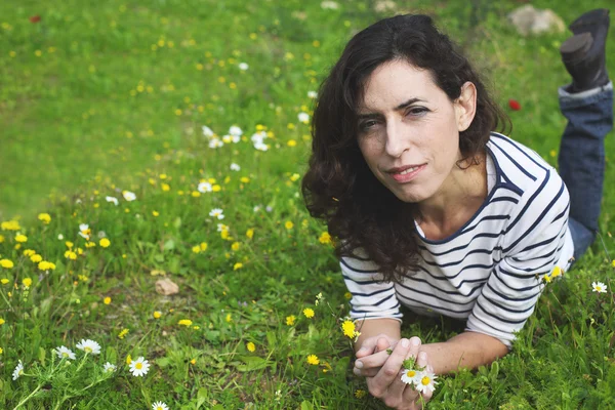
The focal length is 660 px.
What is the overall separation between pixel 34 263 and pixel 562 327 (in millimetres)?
2373

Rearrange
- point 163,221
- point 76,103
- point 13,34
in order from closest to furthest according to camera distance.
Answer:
point 163,221, point 76,103, point 13,34

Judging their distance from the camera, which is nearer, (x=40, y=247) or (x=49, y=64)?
(x=40, y=247)

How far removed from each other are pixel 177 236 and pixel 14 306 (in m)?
0.96

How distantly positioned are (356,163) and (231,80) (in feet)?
12.3

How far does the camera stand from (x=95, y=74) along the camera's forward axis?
20.5ft

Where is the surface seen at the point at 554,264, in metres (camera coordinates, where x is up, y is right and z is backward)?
(-0.23, 0.94, -2.51)

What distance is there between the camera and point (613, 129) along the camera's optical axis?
4863 mm

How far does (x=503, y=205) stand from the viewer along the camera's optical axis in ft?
7.56

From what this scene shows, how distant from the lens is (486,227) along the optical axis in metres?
2.38

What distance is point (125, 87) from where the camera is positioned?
6.00m

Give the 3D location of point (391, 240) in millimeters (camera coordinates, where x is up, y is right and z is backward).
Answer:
(-133, 314, -2480)

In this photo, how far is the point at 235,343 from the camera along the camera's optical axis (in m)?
2.84

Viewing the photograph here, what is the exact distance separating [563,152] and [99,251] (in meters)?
2.41

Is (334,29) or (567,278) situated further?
(334,29)

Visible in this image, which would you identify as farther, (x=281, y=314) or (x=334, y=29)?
(x=334, y=29)

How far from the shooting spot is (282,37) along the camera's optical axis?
270 inches

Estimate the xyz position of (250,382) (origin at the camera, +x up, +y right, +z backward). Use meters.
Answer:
(-0.70, -0.22, -2.61)

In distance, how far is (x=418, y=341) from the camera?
2.02 metres

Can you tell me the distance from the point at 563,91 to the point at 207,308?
209cm

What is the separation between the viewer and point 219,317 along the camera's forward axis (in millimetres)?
2945

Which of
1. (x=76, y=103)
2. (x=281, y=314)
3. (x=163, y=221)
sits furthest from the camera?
(x=76, y=103)

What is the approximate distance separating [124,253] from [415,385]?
187 cm
